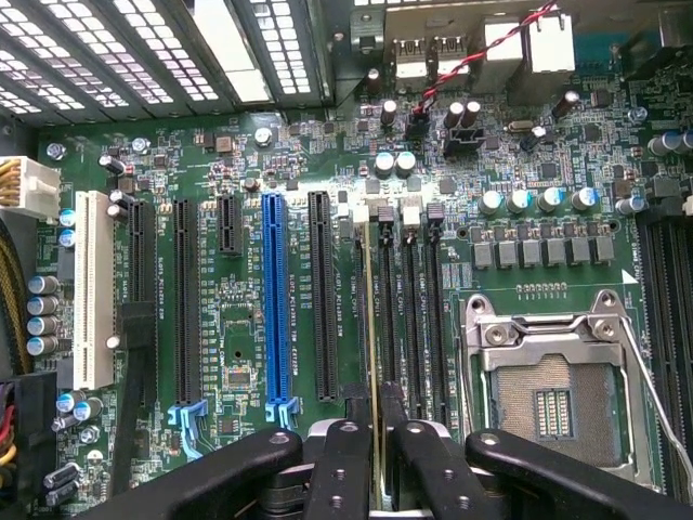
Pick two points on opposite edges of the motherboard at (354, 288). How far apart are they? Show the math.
Actual size ≈ 26.5 cm
Opposite edges: (58, 301), (641, 277)
Size in the image = √((641 - 58)² + (301 - 277)²) = 583 px
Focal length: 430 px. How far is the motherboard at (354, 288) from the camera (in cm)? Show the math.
Distance from the camera = focal length · actual size / size in the image = 430 · 26.5 / 583 = 19.5 cm
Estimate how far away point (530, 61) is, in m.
0.17
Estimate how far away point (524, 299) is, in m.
0.19
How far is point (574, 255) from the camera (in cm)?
18.2
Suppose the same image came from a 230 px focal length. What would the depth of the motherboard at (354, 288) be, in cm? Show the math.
Distance from the camera = focal length · actual size / size in the image = 230 · 26.5 / 583 = 10.5 cm
